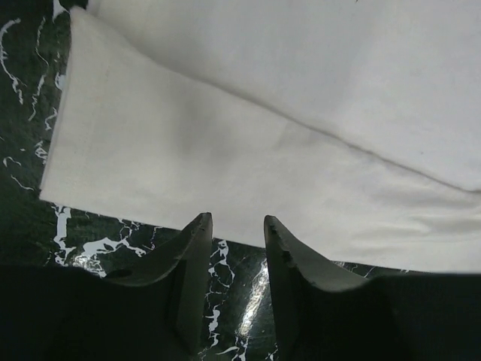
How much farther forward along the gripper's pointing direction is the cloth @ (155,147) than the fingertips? 4.9 cm
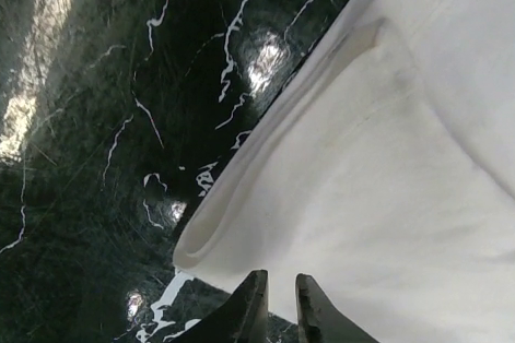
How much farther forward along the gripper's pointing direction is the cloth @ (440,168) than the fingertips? 4.1 cm
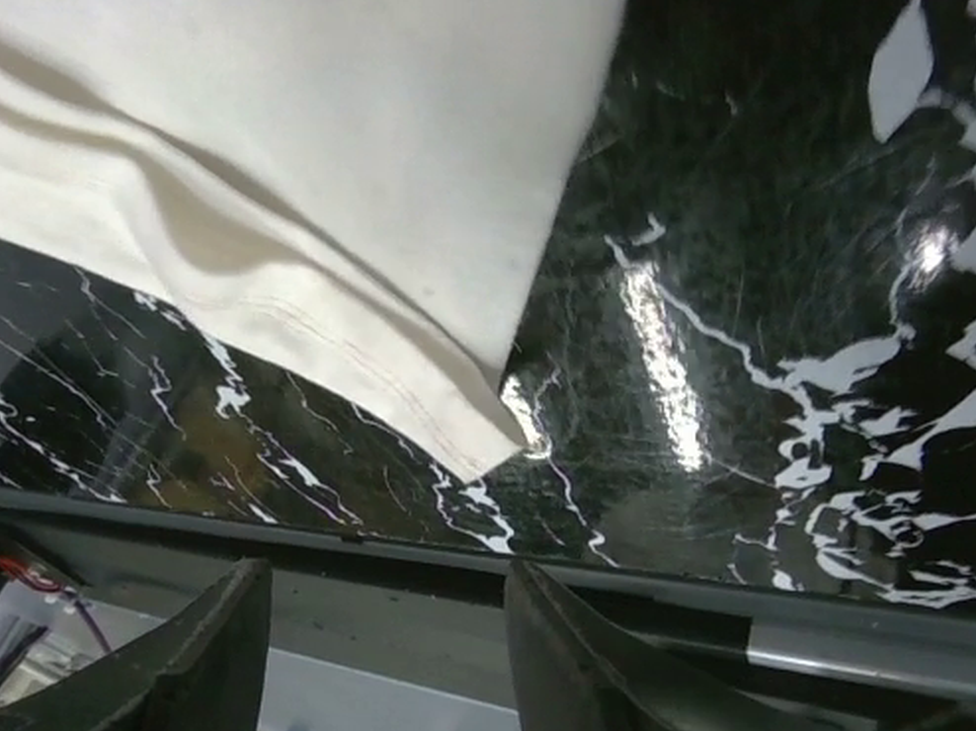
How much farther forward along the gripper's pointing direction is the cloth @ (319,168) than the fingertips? 5.0 cm
